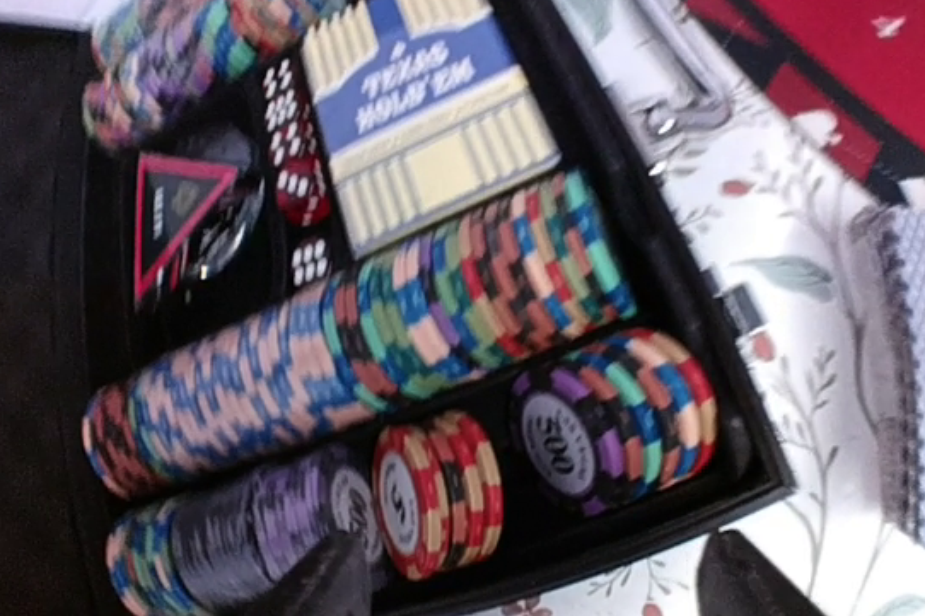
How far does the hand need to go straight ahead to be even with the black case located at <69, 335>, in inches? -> approximately 2.9 in
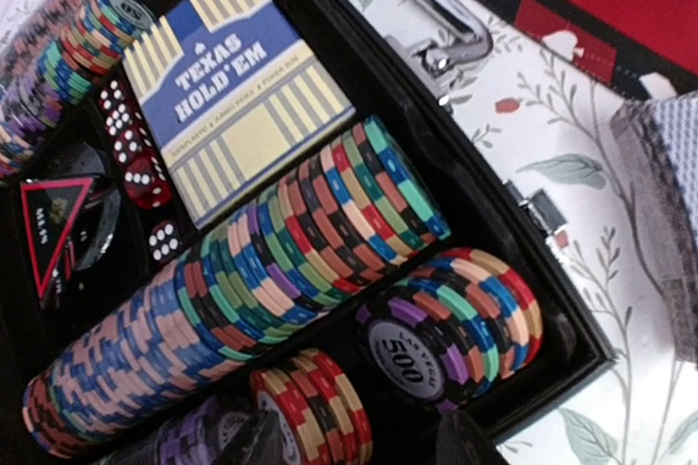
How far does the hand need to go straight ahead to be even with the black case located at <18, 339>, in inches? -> approximately 1.4 in
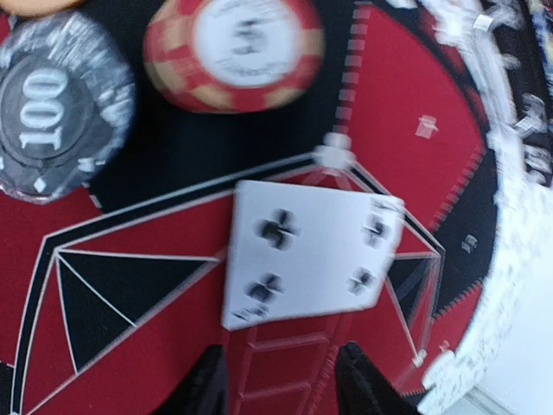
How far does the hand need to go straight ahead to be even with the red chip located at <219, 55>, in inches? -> approximately 0.3 in
